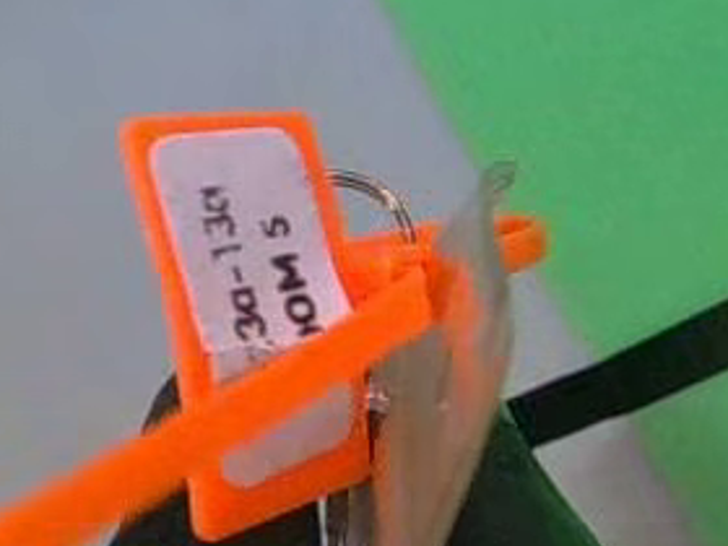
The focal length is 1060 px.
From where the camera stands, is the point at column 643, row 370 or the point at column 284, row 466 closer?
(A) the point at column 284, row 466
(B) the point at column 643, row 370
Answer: (A) the point at column 284, row 466
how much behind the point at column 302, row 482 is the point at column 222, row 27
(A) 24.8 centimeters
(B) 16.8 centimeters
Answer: (A) 24.8 centimeters
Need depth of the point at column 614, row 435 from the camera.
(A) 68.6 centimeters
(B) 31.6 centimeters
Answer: (B) 31.6 centimeters
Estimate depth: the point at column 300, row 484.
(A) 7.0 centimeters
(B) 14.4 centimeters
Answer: (A) 7.0 centimeters
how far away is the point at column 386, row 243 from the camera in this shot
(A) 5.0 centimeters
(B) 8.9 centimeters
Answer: (B) 8.9 centimeters
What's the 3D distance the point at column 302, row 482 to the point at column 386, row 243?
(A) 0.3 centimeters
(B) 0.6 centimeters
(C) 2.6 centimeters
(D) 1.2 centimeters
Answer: (C) 2.6 centimeters
